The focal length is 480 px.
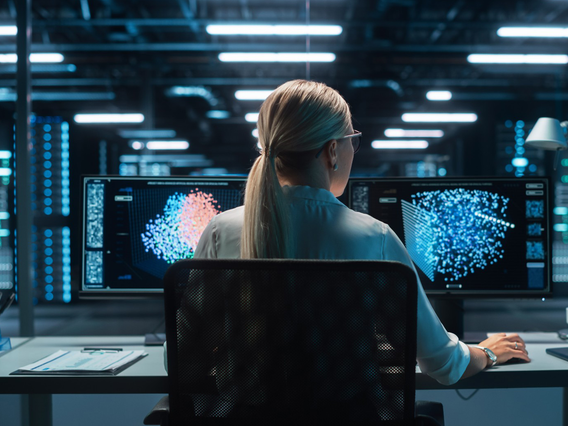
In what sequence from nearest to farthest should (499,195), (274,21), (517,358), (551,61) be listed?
(517,358) → (499,195) → (274,21) → (551,61)

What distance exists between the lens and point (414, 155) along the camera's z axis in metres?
6.50

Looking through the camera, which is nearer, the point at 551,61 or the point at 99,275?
the point at 99,275

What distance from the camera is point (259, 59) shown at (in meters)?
5.98

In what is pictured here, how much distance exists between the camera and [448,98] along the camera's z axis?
7107 millimetres

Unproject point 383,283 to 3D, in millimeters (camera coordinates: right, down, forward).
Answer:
(157, 111, 738)

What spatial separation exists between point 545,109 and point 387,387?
748 cm

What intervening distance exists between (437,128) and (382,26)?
1653 millimetres

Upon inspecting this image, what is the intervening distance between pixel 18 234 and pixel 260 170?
1328 millimetres

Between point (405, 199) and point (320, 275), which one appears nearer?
point (320, 275)

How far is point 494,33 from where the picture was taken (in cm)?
671

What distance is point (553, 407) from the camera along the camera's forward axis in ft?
6.46

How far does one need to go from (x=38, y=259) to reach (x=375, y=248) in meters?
5.70

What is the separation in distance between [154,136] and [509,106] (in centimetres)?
532

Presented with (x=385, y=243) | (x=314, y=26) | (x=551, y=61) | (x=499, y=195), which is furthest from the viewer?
(x=551, y=61)

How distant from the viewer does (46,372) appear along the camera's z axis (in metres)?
1.21

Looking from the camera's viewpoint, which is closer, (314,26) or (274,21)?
(314,26)

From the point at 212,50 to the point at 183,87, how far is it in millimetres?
772

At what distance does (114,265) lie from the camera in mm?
1593

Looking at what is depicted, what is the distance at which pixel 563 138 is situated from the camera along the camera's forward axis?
5.24 ft

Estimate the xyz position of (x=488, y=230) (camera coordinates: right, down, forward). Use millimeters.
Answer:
(668, 58, 1518)

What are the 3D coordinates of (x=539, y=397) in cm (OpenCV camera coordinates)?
(111, 80, 200)

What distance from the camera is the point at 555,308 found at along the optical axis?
22.9 feet
